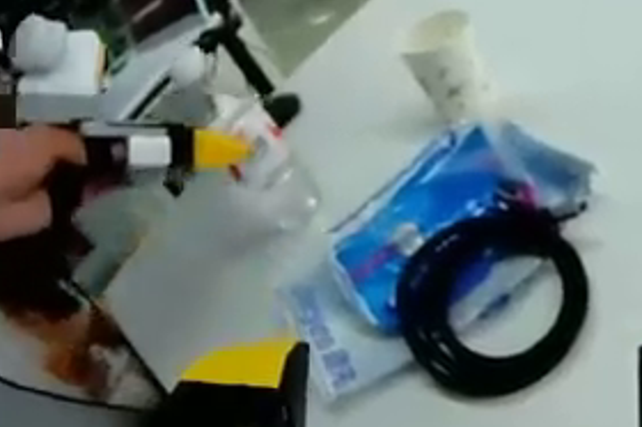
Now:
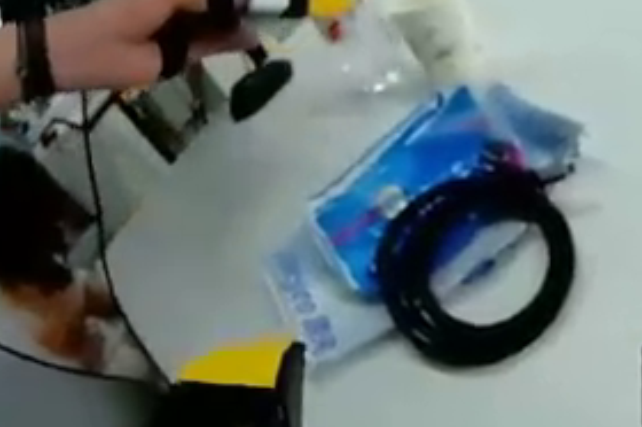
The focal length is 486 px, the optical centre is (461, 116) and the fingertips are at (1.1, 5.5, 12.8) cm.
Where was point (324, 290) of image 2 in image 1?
[342, 324]
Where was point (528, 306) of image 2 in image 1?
[543, 339]
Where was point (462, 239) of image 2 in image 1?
[477, 275]
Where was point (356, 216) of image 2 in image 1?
[373, 253]
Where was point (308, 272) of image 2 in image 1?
[326, 306]
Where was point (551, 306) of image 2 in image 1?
[565, 339]
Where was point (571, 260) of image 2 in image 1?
[585, 294]
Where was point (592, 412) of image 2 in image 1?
out of view
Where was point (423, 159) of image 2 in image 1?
[438, 197]
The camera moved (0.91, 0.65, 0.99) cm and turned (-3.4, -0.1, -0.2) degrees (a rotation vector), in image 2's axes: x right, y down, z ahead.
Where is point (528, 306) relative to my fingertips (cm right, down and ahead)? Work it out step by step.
In image 1: (543, 339)
Lens distortion: too large to triangulate
Depth by eye ≈ 21.5 cm
Right of the camera ≈ 3.2 cm
Down from the camera ≈ 8.9 cm
Offset = (right, down, depth) - fingertips = (3.2, 8.9, 21.5) - (1.1, 5.5, 12.8) = (2.1, 3.4, 8.7) cm
Would the fingertips close on that exact spot? no
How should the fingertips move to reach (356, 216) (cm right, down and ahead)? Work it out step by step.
In image 1: (373, 253)
Lens distortion: small
Corrected for the turn = (373, 253) rotated by (3.4, 0.1, 0.2) degrees = (375, 222)
Shift in x = 375 - 356 = 19 px
Pixels from centre = 375 - 461 = -86 px
Depth = (focal length × move right - pixels from centre × move ahead) / shift = (486 × 0.91 - (-86) × 0.99) / 19 = (442.26 - (-85.14)) / 19 = 527.4 / 19 = 27.8 cm
Right of the camera ≈ -6.2 cm
Down from the camera ≈ 5.9 cm
Offset = (right, down, depth) - fingertips = (-6.2, 5.9, 27.8) - (1.1, 5.5, 12.8) = (-7.3, 0.4, 15.0) cm
Would the fingertips close on that exact spot? no
